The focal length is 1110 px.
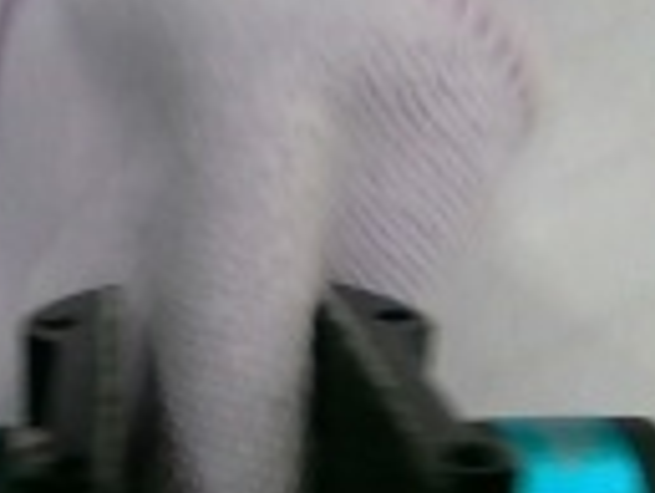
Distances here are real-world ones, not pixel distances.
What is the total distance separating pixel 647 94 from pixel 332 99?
2.96 inches

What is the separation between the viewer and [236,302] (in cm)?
9.9

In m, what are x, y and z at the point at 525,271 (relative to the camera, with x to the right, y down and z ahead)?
(0.025, 0.004, 0.153)

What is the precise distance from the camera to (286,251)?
101mm

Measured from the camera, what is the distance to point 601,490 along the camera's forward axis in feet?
0.258

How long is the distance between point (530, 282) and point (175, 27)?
0.210 ft

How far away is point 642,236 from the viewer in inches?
6.13

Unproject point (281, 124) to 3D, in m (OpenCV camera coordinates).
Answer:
(-0.005, -0.011, 0.105)

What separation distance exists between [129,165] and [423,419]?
0.048 meters

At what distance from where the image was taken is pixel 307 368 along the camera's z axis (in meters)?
0.099

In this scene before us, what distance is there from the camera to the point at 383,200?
11.7 centimetres

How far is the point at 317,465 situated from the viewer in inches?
3.84

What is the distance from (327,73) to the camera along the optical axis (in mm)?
109

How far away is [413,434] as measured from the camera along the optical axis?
7.8cm

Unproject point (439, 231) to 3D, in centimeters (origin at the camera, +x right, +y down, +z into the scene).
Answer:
(1.1, -0.1, 12.2)
